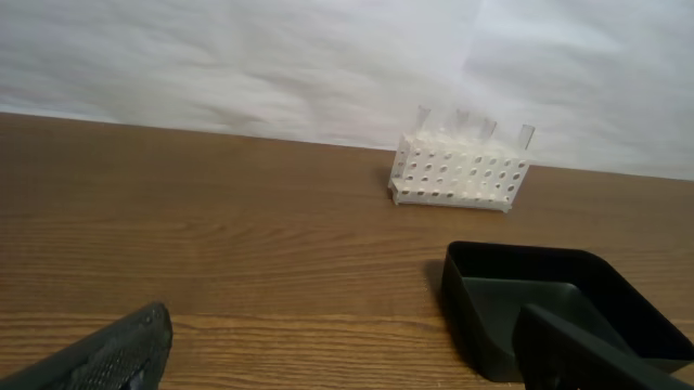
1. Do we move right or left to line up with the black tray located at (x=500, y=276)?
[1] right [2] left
[1] right
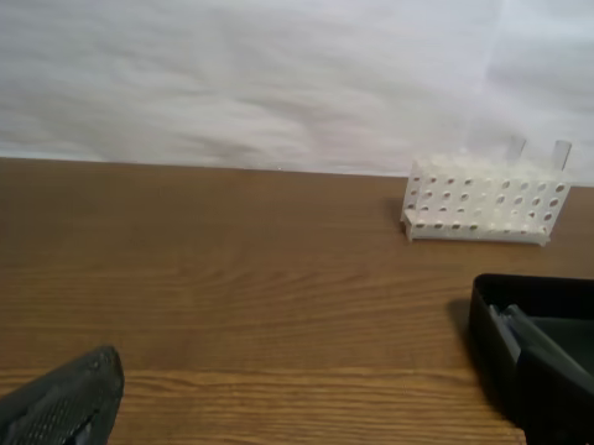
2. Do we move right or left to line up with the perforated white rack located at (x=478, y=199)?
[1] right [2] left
[1] right
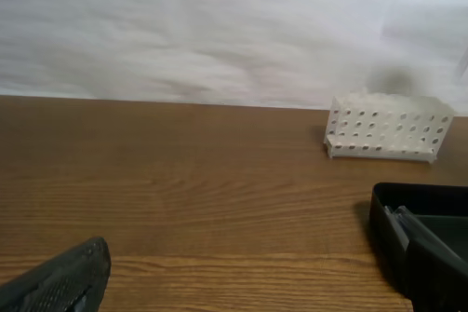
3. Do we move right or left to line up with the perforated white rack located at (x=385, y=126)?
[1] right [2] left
[1] right
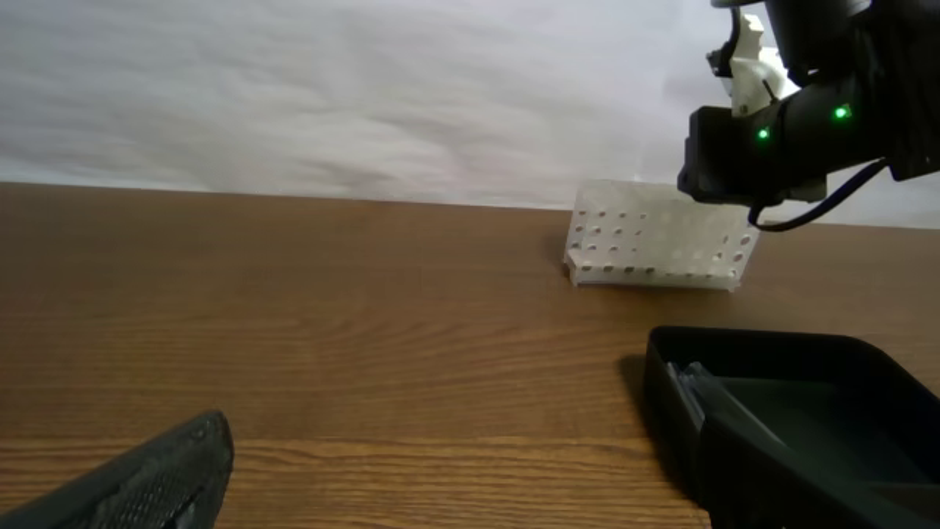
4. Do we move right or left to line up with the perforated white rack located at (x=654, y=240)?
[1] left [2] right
[2] right
